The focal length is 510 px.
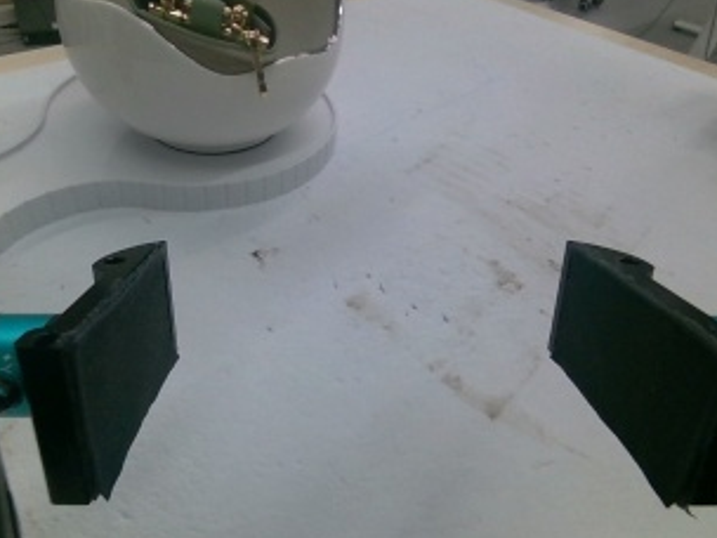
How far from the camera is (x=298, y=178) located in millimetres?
275

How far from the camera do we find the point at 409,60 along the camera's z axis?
16.98 inches

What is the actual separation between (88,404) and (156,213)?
0.191 meters

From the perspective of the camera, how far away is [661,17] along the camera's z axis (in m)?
2.677

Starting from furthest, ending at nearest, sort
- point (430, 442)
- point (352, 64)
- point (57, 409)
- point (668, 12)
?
point (668, 12) > point (352, 64) > point (430, 442) > point (57, 409)

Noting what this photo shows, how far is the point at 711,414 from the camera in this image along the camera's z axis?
0.072 meters

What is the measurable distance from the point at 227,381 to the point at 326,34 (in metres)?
0.173

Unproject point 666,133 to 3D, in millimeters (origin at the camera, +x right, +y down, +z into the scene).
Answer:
(227, -101, 396)

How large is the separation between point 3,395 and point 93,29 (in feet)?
0.608

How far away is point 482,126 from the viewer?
1.186ft

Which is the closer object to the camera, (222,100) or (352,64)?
(222,100)

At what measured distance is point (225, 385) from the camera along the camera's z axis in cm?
18.1

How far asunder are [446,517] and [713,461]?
103 mm

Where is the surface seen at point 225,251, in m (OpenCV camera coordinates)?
(-0.062, -0.008, 0.231)

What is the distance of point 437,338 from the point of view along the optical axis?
8.44 inches

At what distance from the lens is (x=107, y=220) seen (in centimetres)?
23.3

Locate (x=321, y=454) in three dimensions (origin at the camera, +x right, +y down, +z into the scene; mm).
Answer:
(-12, 61, 169)

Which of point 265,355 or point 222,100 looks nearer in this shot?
point 265,355

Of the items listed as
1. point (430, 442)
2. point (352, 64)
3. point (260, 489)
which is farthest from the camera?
point (352, 64)

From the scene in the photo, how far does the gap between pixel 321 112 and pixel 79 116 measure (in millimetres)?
141

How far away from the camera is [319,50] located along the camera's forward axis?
0.234 metres

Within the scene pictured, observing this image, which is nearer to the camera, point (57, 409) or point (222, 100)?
point (57, 409)

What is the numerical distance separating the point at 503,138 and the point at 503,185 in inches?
2.32
